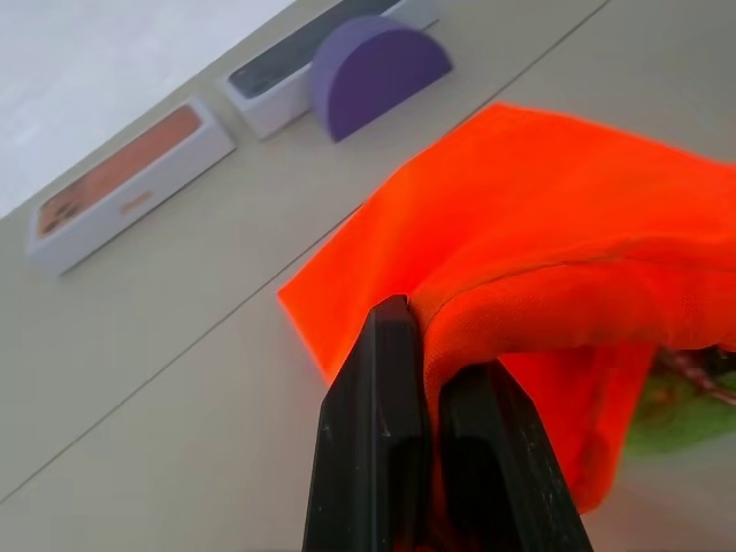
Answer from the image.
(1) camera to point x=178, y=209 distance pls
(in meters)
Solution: I'd say 0.347 meters.
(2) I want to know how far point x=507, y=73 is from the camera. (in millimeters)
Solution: Roughly 278 millimeters from the viewpoint.
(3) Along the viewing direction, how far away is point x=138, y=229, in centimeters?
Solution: Looks like 35.5 centimeters.
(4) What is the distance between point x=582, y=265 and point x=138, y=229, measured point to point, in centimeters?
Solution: Best guess: 36.0 centimeters.
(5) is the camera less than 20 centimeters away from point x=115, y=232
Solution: No
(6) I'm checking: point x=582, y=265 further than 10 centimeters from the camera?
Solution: No
